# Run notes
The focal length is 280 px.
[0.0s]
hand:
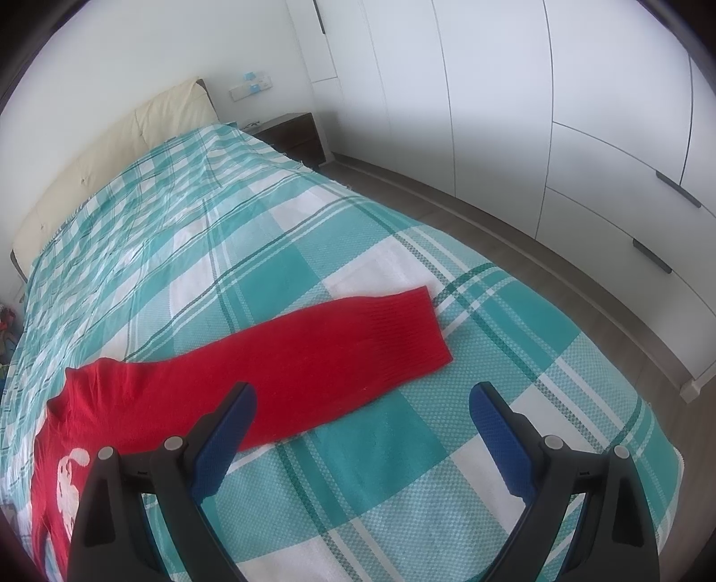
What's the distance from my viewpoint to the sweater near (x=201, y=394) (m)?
0.204 m
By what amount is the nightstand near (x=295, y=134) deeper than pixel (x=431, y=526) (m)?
1.165 m
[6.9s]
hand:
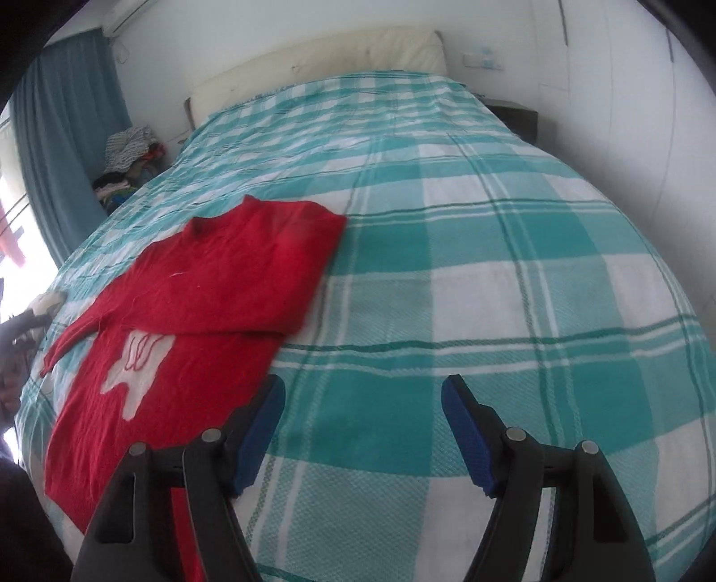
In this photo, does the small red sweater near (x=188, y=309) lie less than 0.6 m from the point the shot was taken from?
yes
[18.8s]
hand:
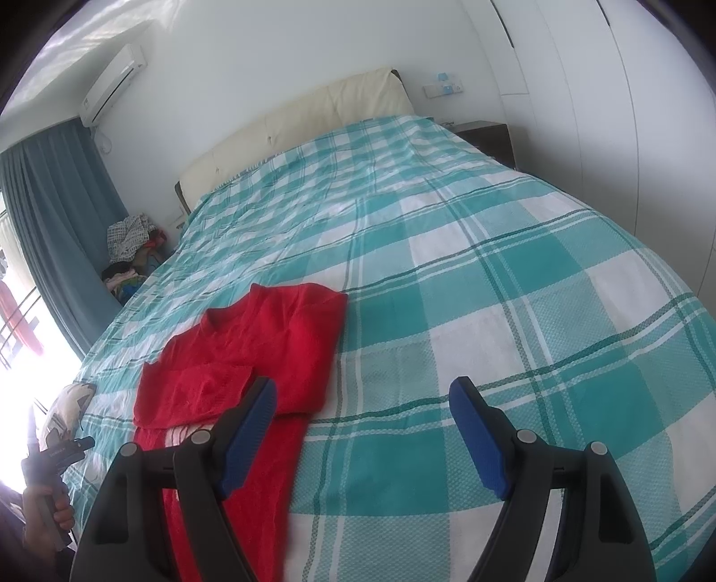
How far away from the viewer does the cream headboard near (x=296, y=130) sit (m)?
1.349 m
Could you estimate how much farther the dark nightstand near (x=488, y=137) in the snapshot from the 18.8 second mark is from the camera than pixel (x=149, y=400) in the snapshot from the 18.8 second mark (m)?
0.846 m
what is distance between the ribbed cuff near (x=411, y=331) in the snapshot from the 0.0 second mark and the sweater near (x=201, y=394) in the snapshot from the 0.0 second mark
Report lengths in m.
0.186 m
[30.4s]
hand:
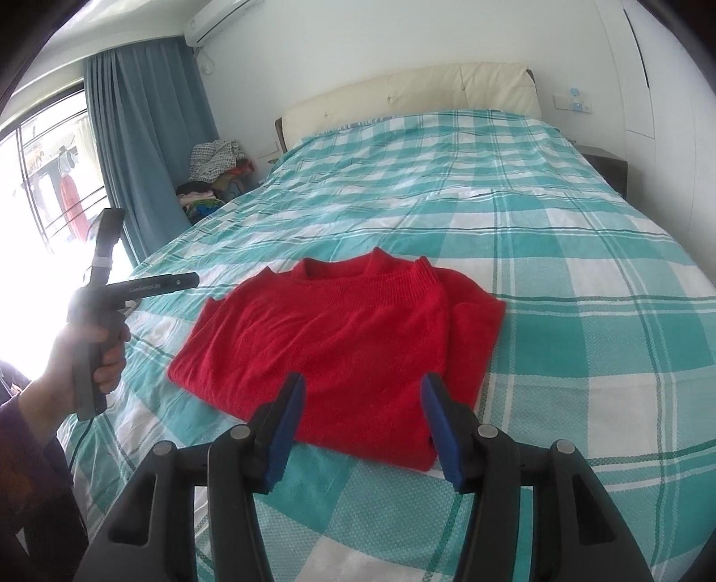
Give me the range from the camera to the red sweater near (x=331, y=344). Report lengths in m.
0.284 m
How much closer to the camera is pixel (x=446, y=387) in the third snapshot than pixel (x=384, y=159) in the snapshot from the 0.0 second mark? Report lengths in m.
1.121 m
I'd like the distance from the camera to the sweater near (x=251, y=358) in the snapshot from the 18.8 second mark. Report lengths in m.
0.329 m
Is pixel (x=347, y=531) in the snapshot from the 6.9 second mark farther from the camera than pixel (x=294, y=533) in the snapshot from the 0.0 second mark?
no
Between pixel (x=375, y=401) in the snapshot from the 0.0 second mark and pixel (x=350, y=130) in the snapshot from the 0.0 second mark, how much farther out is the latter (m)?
1.236 m
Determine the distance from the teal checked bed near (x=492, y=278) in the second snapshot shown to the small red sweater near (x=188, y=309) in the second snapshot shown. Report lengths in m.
0.290 m
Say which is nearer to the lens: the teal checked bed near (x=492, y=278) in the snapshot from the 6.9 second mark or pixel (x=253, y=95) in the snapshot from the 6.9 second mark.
the teal checked bed near (x=492, y=278) in the snapshot from the 6.9 second mark
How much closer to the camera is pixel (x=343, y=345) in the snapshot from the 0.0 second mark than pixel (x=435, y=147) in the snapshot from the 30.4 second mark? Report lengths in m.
0.839 m
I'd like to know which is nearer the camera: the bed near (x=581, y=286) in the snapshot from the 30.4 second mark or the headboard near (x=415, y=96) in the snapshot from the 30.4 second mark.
the bed
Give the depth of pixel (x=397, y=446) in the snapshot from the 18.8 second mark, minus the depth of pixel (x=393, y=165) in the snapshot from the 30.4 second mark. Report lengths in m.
-0.832 m
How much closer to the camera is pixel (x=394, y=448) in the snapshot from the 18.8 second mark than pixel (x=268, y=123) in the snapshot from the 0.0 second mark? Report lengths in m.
1.108 m
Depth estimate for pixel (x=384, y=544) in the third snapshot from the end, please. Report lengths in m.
0.102 m
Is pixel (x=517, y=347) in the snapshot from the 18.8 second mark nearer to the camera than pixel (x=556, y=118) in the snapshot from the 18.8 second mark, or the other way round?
pixel (x=517, y=347) in the snapshot from the 18.8 second mark
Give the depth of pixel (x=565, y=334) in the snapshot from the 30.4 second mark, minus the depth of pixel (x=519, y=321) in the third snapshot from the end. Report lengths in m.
0.035 m
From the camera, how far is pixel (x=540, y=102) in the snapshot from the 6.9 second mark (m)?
1.151 m
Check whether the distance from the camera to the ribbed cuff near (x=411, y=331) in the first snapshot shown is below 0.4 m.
yes
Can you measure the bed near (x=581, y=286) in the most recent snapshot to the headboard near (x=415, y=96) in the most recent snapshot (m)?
1.485 m
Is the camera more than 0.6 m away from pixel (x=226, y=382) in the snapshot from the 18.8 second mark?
no
